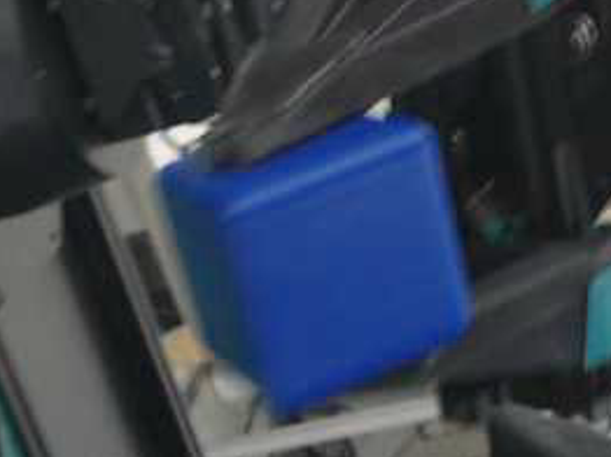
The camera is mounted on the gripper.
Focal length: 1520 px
Q1. Report the depth value at the spot at pixel x=565, y=220. [centimeters] Tell me briefly.
A1. Around 33.0 cm.

Q2. Tell me the distance from the camera to the spot at pixel x=378, y=238. [centimeters] Tell me briefly.
A2. Maybe 25.7 cm.

Q3. Calculate the distance from the spot at pixel x=318, y=236 to the spot at pixel x=565, y=220. [centimeters] Tell me briefly.
A3. Roughly 9.4 cm in a straight line.

Q4. How far into the scene is the spot at pixel x=271, y=59, counting from the camera? [centimeters] Tell me briefly.
A4. Its depth is about 27.8 cm.

